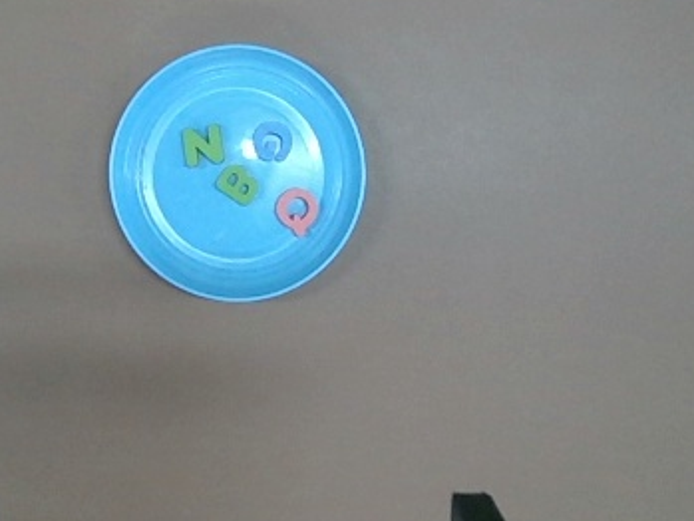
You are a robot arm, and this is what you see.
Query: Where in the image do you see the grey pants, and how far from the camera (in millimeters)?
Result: I can't see the grey pants here.
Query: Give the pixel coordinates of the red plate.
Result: I can't see the red plate here.
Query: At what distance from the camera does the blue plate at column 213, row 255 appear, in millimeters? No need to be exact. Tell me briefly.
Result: 608 millimetres.
